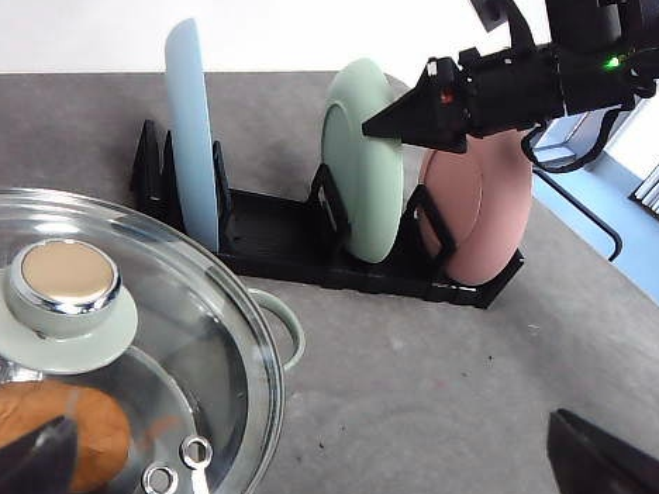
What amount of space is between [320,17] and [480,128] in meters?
0.550

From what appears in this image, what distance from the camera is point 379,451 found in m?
0.527

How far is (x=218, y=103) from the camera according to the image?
2.813ft

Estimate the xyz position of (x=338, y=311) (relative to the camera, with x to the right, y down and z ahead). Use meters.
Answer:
(0.009, 0.065, 0.640)

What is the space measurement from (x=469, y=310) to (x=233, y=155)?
0.335 m

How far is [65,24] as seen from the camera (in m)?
0.731

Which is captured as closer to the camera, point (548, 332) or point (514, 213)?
point (514, 213)

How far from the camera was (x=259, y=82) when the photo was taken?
3.133 ft

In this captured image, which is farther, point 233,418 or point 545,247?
point 545,247

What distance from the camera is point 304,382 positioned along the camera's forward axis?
553mm

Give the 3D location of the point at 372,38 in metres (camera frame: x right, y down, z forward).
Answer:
(0.072, -0.348, 1.091)

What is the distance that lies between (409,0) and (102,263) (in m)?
0.912

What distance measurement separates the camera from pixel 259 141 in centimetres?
82.8

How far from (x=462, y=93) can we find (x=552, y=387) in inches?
13.80

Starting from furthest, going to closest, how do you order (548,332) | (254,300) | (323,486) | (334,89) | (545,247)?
(545,247)
(548,332)
(334,89)
(323,486)
(254,300)

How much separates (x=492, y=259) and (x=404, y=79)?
675 millimetres

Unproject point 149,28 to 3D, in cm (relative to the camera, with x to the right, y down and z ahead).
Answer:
(-22.3, -27.0, 80.7)

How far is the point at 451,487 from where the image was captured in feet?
1.726

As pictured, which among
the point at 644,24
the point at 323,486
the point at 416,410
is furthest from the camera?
the point at 416,410

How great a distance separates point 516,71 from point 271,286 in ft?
0.973

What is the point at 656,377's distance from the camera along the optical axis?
0.774m

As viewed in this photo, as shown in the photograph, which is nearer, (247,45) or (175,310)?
(175,310)

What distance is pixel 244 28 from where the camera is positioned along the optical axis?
2.972 feet
